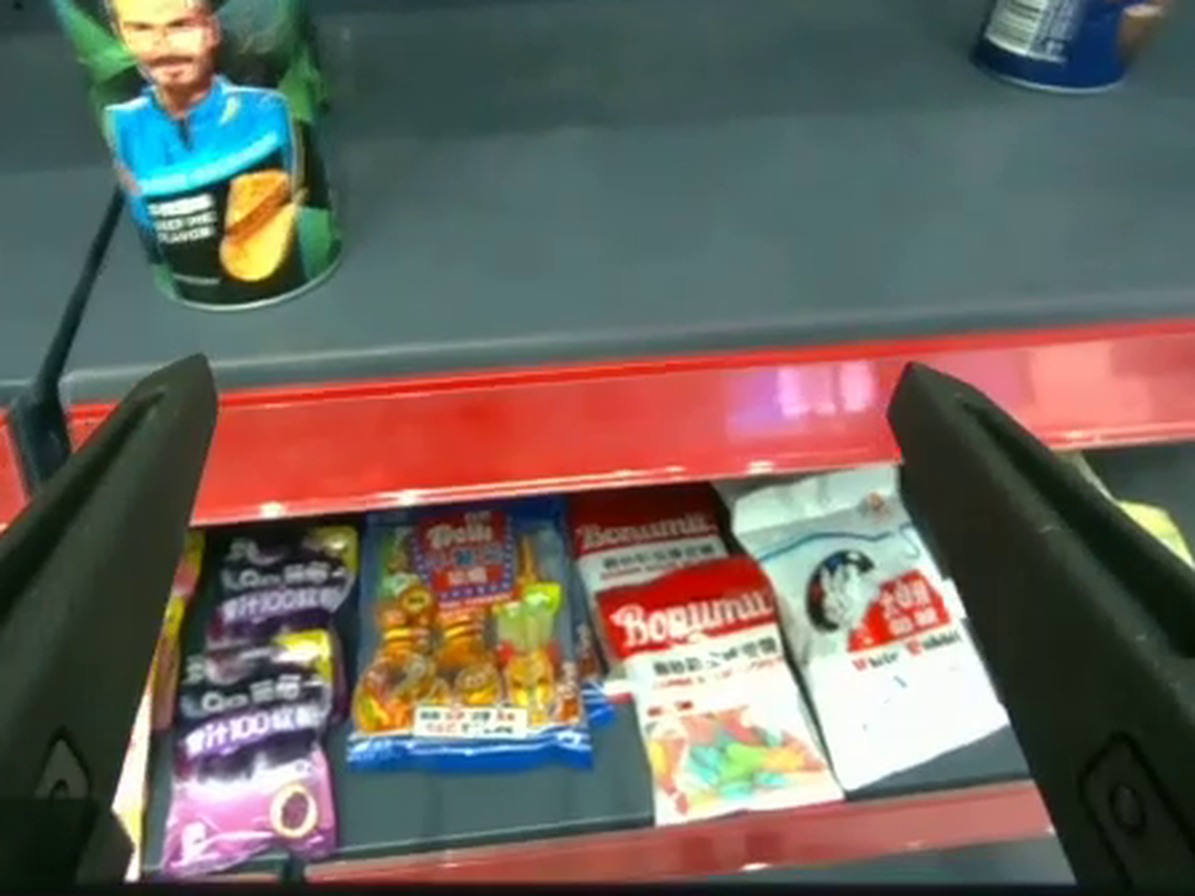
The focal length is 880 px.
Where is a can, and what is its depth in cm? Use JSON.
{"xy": [177, 4], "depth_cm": 22.0}
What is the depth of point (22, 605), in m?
0.084
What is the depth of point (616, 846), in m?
0.563
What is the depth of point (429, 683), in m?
0.600
